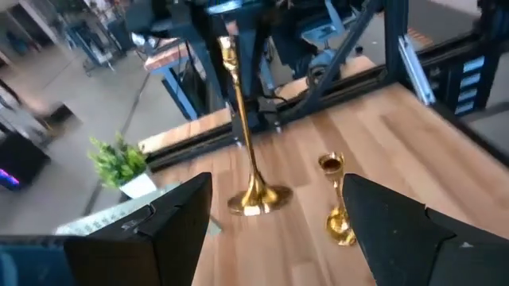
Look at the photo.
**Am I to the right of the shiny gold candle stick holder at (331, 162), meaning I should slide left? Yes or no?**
No.

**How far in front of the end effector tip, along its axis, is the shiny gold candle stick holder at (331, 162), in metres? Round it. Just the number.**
0.20

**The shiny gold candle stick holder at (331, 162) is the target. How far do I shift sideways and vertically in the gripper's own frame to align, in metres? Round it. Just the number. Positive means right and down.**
[0.08, 0.07]

